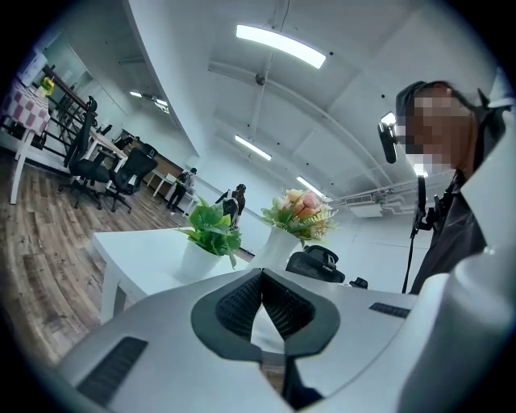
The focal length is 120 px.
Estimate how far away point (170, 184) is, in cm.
375.5
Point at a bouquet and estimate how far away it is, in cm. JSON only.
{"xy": [300, 213], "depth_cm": 27.6}
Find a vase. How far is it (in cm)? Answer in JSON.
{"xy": [272, 256], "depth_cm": 27.8}
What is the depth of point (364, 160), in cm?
218.6
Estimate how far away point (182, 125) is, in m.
2.594
